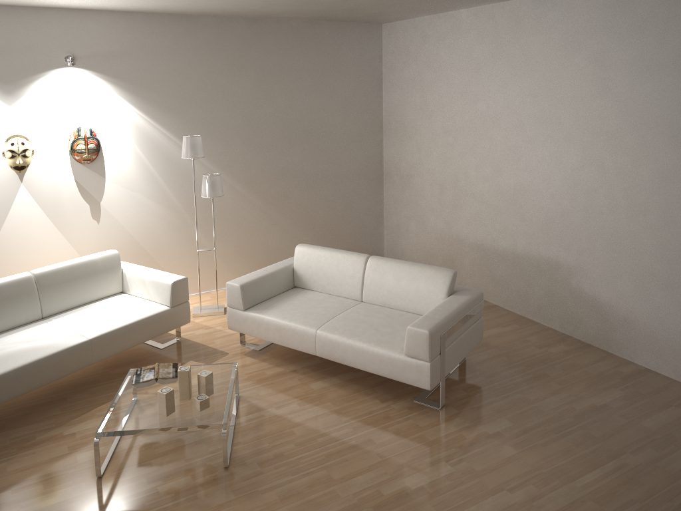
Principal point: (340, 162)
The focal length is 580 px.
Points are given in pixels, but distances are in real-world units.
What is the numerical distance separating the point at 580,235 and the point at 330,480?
9.02 ft

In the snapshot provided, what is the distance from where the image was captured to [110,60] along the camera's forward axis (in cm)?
533

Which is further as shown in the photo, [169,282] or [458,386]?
[169,282]

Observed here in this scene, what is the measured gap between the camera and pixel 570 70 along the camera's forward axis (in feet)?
15.1

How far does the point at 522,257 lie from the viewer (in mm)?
5206

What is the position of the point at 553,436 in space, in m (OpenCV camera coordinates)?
(1.26, 1.62, 3.44)

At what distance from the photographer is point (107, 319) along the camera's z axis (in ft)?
14.1

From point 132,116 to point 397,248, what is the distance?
3315mm

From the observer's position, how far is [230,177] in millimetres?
6020

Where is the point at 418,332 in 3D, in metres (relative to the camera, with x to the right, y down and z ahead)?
(0.48, 1.05, 3.61)

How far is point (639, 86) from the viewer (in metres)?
4.14

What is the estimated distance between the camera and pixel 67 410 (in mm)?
3811

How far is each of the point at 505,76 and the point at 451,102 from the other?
0.74 metres

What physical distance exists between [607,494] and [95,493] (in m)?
2.62

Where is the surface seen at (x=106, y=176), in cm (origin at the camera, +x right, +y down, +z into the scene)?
(-218, 13, 540)

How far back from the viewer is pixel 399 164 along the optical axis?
264 inches

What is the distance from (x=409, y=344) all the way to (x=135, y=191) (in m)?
3.17

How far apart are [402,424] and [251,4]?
3540 millimetres

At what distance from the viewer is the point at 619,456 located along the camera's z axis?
324cm

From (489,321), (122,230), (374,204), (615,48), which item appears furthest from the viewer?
(374,204)

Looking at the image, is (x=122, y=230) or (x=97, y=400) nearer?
(x=97, y=400)

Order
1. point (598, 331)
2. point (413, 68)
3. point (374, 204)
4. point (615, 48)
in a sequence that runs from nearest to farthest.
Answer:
1. point (615, 48)
2. point (598, 331)
3. point (413, 68)
4. point (374, 204)
